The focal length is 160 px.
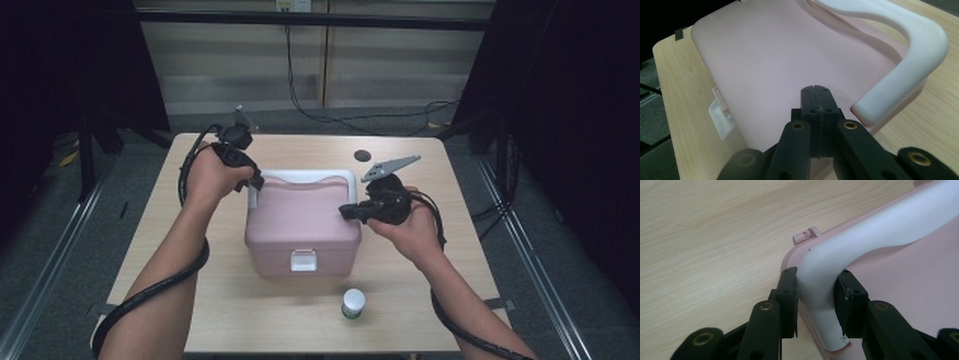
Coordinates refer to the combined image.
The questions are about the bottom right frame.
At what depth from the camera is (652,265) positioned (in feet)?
0.779

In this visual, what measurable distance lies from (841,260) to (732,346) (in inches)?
2.68

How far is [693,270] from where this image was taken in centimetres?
24.5

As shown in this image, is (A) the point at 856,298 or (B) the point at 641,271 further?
(B) the point at 641,271

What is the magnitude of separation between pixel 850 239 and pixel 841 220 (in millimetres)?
215

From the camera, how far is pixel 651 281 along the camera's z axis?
0.236 m

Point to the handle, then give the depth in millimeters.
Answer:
[866,236], 94 millimeters

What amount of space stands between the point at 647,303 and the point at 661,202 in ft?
0.496

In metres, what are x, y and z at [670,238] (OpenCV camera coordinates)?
(-0.195, -0.049, 0.244)

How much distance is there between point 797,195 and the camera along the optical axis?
28.1 centimetres

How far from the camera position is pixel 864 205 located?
30.1 cm

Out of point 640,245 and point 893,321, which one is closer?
point 893,321

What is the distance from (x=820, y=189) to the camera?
0.289 meters

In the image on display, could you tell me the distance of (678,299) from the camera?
239mm

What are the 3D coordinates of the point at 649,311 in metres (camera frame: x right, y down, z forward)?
(-0.215, 0.060, 0.232)

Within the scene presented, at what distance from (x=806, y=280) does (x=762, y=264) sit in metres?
0.182

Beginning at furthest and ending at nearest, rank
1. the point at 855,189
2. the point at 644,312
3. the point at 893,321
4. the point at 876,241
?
the point at 855,189 > the point at 644,312 > the point at 876,241 > the point at 893,321

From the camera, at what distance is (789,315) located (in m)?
0.076
